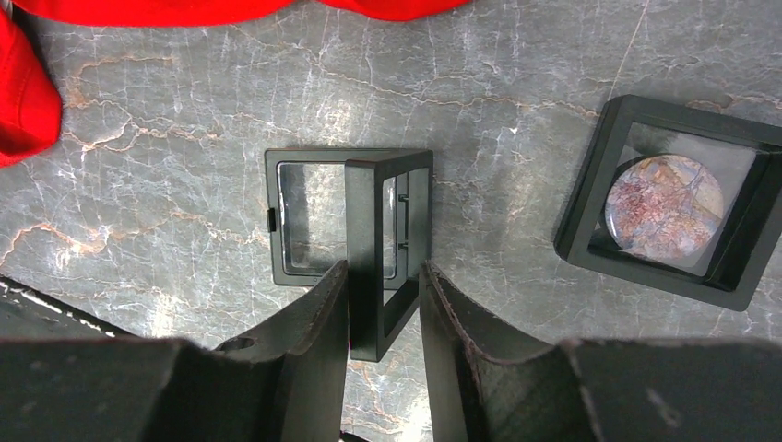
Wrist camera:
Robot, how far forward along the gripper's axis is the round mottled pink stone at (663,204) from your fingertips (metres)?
Around 0.025 m
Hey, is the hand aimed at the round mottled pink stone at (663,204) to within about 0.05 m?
No
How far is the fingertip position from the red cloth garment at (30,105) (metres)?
Around 0.222 m
